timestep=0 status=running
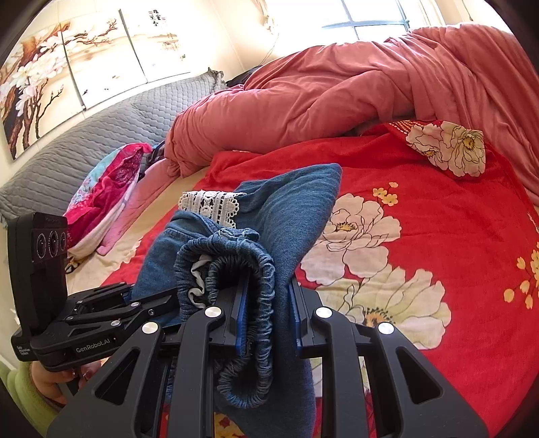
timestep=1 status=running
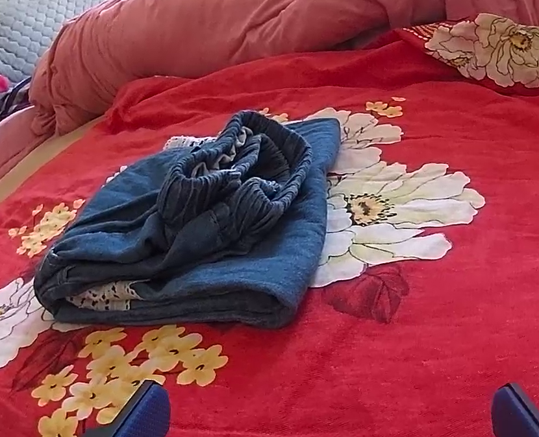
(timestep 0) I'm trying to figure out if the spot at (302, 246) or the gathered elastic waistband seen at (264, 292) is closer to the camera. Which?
The gathered elastic waistband seen at (264, 292)
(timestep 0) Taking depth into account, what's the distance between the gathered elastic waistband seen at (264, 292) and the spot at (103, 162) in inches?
40.4 inches
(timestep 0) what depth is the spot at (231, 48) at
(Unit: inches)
80.3 inches
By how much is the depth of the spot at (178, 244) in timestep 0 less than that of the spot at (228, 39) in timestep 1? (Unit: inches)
17.7 inches
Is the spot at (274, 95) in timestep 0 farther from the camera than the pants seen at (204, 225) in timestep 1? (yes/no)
Yes
